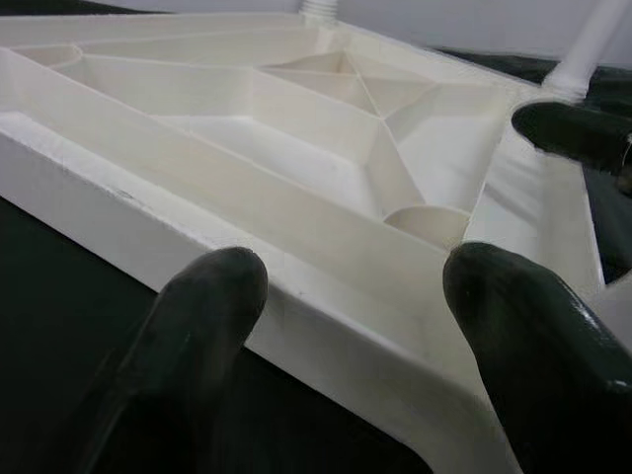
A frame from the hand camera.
Prompt: Between the spot at pixel (210, 178) and the spot at pixel (454, 406), how far is it in cm? Number only.
Response: 10

Prompt: Between the spot at pixel (71, 269) and the spot at pixel (380, 272), how far is it in cm? Number only.
Response: 11

Prompt: Between the spot at pixel (384, 338) and the spot at pixel (10, 54), how far is it in cm? Number only.
Response: 17

Prompt: distance from camera to the spot at pixel (10, 54) in cm? Number only.
Response: 15

Prompt: depth check: the spot at pixel (384, 338) vs the spot at pixel (71, 269), which is farther
Response: spot at pixel (71, 269)

Prompt: Please report how much more distance separates the camera from the spot at pixel (454, 406) than from the spot at pixel (549, 332). (Unit: cm) Number only.
Response: 3

Prompt: distance camera the spot at pixel (380, 272)
(Unit: cm) Number only.
Response: 11

Prompt: Estimate the distance between the camera and the spot at pixel (210, 178). (Unit: cm) Number only.
Response: 13

